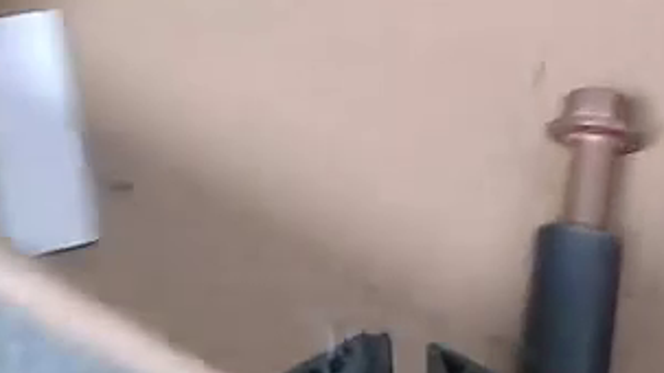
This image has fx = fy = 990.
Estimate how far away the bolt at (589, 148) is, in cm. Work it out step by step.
Real size: about 2.8 cm
Edges: (561, 210), (615, 93)
Apparent size = sqrt((615 - 561)^2 + (210 - 93)^2) = 129 px
Distance = focal length * real size / apparent size = 990 * 2.8 / 129 = 21.5 cm
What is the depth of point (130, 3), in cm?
21.0
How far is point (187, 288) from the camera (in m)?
0.20
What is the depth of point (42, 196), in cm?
19.9
